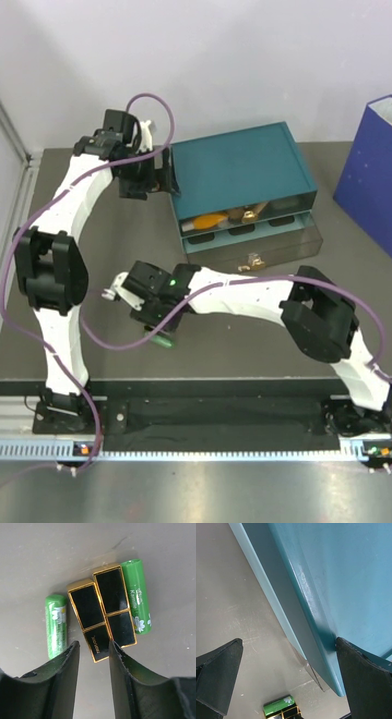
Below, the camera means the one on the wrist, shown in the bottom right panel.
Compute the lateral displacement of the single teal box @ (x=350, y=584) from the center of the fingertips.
Right: 2.1 inches.
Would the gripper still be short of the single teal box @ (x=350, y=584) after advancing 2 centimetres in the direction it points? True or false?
True.
